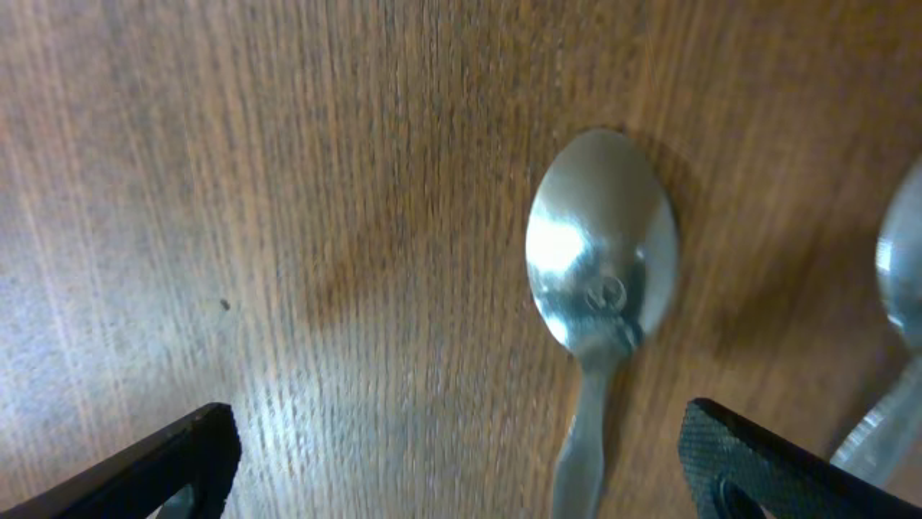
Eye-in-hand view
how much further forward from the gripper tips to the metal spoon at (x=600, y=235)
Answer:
0.012 m
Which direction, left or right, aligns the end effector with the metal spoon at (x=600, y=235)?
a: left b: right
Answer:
b
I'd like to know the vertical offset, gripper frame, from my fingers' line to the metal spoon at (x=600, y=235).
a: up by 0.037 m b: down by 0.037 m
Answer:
a
